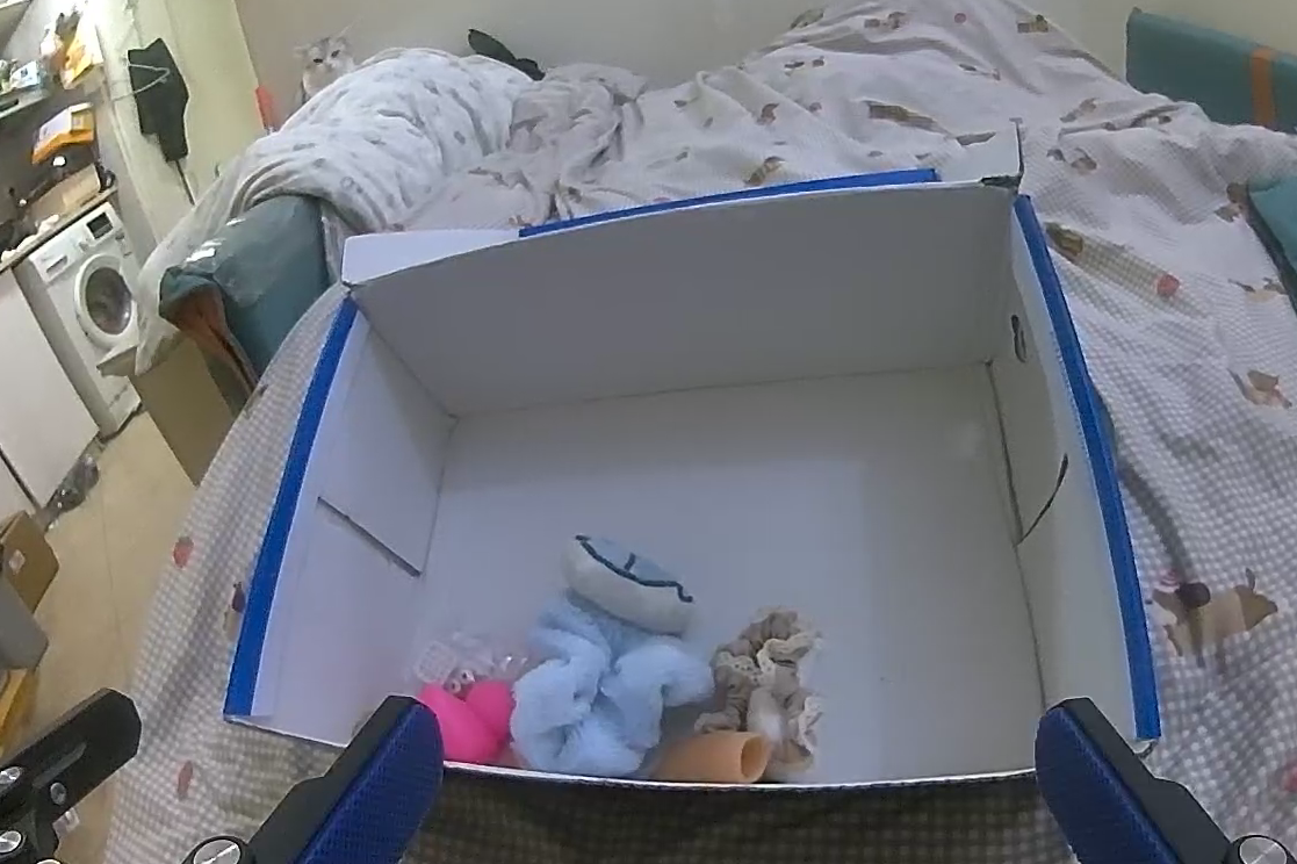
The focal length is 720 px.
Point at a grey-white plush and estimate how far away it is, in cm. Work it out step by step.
Position in the image: (629, 587)
Opposite edges: (566, 555), (691, 621)
Apparent span = √((691 - 566)² + (621 - 555)²) = 141 px
True span ≈ 6.4 cm
Depth = focal length · true span / apparent span = 720 · 6.4 / 141 = 32.7 cm
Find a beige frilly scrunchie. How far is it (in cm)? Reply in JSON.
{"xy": [769, 674], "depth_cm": 28.8}
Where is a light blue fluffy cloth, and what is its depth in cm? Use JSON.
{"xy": [600, 685], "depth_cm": 27.7}
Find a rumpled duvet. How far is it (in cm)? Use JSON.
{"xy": [751, 93], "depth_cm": 106.5}
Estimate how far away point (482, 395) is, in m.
0.406
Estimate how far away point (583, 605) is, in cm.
30.3
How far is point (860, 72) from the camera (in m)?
1.037
